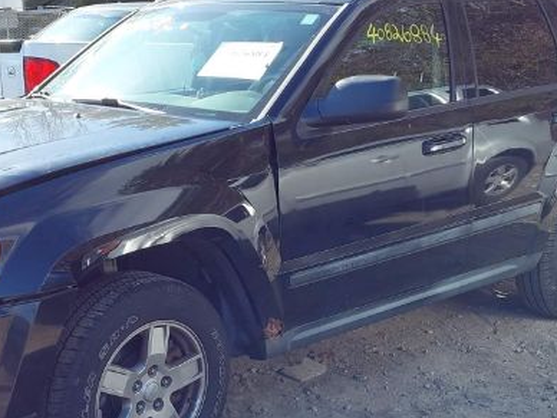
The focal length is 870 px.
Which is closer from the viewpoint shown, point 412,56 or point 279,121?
point 279,121

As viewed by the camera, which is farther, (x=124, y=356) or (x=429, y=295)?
(x=429, y=295)

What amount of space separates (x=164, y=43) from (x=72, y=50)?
5.15m

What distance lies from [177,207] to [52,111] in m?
1.04

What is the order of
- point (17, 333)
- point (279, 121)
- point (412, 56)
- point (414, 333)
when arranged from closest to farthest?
point (17, 333) < point (279, 121) < point (412, 56) < point (414, 333)

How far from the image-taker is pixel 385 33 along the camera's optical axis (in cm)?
401

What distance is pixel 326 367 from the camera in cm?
449

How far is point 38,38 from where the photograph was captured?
406 inches

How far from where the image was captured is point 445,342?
4858 mm

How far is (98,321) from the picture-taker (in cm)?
291

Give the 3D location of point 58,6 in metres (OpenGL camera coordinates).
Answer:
(-8.82, 8.07, -34.90)

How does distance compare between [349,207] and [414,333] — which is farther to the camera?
[414,333]

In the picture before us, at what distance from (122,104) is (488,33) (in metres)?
1.89

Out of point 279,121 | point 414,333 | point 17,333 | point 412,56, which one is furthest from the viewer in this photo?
point 414,333

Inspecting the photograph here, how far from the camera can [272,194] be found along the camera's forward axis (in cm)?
345

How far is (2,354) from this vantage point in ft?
8.86

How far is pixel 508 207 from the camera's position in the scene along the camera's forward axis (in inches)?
180

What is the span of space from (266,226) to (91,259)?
31.4 inches

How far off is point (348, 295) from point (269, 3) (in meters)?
1.41

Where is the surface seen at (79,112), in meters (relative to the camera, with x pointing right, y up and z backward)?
(-0.87, 0.42, -3.78)

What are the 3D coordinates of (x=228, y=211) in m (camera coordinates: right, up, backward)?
(-0.19, -0.01, -3.29)

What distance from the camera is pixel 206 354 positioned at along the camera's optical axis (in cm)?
329

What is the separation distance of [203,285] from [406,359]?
5.09 feet
